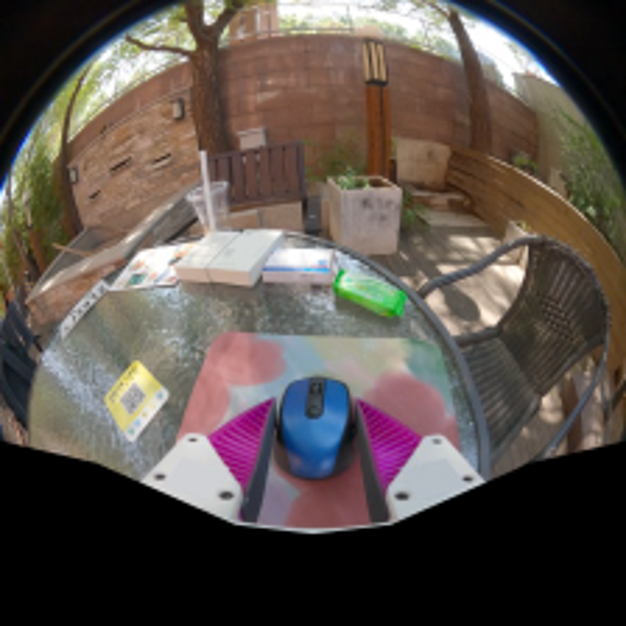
A string stretched from the spot at <132, 297> to the spot at <454, 155> would measure 12.0 ft.
A string stretched from the spot at <454, 311> to the spot at <395, 124> would measure 8.7 ft.
A string stretched from the spot at <468, 180> to the spot at <171, 462> would measure 11.3 ft.
From the camera's viewpoint, the farther of the spot at <395, 124> and the spot at <171, 462> is the spot at <395, 124>.
Of the spot at <132, 297> and the spot at <468, 180>, the more distant from the viewpoint is the spot at <468, 180>.
